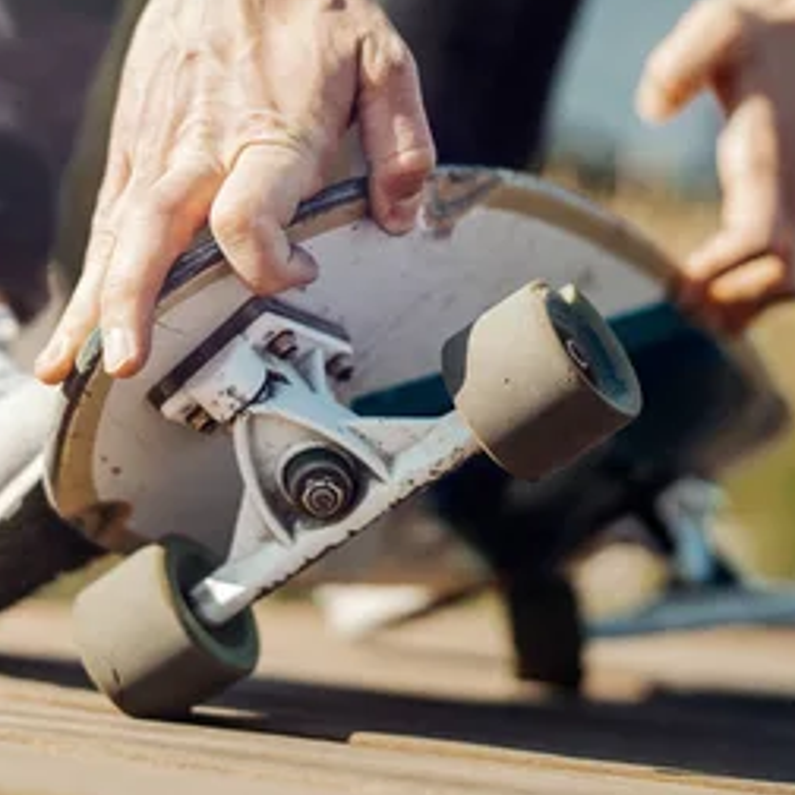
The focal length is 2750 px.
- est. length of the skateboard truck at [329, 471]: 214 millimeters
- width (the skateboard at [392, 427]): 253 millimeters
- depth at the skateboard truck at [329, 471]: 967 millimeters
